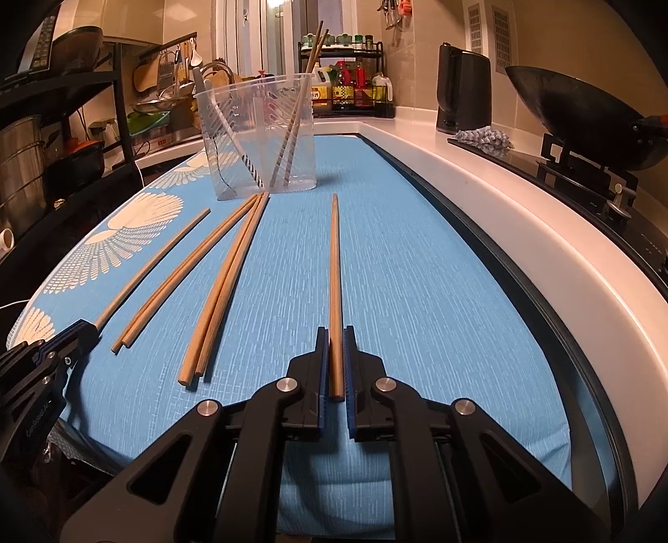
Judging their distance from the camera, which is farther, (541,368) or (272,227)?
(272,227)

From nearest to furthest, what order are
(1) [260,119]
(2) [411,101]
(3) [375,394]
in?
1. (3) [375,394]
2. (1) [260,119]
3. (2) [411,101]

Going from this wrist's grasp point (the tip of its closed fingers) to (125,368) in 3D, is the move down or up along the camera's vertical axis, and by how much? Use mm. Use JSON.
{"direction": "down", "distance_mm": 20}

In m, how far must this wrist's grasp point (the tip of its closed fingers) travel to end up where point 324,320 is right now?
0.018

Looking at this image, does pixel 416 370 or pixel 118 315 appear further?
pixel 118 315

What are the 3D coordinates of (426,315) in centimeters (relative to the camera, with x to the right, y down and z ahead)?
(5.5, 2.5, 14.4)

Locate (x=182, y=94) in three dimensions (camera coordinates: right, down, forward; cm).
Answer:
(-77.3, -91.8, 89.9)

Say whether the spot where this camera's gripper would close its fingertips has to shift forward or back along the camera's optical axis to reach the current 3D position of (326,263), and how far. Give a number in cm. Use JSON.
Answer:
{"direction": "forward", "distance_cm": 5.7}

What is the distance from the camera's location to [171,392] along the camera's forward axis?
10.0 centimetres

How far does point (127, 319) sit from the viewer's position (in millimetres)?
139

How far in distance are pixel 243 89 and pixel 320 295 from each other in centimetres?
26.2

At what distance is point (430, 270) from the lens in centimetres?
17.8

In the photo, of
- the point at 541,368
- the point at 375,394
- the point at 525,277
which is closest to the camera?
the point at 375,394

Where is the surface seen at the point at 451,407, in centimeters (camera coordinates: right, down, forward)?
(3.6, 4.1, 6.6)

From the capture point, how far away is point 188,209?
0.971 feet

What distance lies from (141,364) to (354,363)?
122 mm

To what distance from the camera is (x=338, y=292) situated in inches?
6.23

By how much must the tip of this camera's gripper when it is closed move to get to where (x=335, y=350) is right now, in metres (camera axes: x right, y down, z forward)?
(0.000, 0.001, -0.007)

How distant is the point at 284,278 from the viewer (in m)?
0.174

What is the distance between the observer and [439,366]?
0.379 feet

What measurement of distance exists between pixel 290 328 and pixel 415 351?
0.226ft

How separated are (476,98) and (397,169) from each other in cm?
34.9

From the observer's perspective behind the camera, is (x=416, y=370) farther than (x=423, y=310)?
No

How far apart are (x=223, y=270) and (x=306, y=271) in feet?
0.197

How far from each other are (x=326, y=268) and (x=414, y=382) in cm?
10.1

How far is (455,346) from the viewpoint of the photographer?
125 mm

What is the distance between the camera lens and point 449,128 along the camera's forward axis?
514 mm
